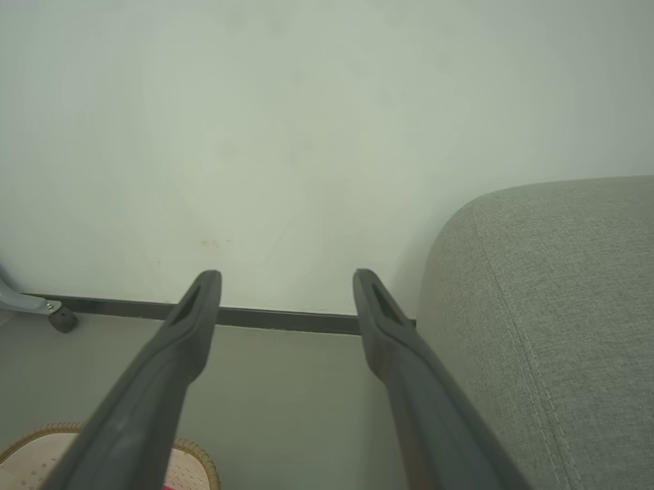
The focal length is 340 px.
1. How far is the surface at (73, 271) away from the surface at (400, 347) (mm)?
864 millimeters.
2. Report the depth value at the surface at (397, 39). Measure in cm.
38.3 centimeters.
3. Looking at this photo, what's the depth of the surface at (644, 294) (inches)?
8.1 inches.
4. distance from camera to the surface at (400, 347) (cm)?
8.1 centimeters.
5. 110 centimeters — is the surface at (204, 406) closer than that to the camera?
Yes.
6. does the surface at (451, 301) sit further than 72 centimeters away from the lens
No.
